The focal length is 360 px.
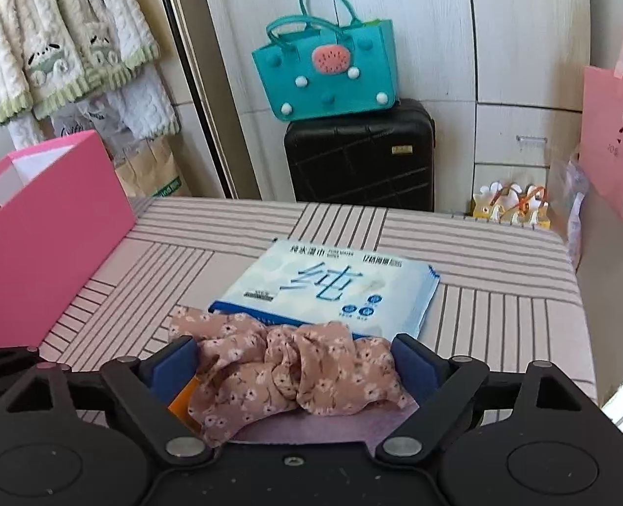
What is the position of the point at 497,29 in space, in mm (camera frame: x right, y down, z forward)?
(479, -568, 719)

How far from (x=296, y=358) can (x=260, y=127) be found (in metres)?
1.053

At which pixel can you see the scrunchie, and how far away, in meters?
[288, 369], 0.125 meters

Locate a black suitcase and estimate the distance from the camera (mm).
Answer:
(361, 153), 817 mm

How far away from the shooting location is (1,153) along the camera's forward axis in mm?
1086

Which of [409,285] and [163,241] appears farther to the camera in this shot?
[163,241]

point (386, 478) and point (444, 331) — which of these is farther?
point (444, 331)

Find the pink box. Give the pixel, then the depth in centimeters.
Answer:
[17, 252], 21.7 centimeters

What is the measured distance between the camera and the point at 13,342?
0.691 feet

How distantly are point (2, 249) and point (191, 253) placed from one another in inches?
6.36

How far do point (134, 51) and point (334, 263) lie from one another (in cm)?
107.5

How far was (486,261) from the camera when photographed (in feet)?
0.799

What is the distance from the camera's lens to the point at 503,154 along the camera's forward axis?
3.116ft

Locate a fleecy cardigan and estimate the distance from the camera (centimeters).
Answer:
(62, 25), 70.8 centimeters

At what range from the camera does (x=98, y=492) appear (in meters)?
0.039

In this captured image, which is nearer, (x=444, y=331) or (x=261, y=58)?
(x=444, y=331)

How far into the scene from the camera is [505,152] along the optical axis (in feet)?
3.087

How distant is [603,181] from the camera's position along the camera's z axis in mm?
590

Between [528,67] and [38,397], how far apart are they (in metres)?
1.084

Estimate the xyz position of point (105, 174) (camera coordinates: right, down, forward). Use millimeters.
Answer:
(-195, -75, 304)

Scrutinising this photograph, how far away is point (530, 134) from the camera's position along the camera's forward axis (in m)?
0.878
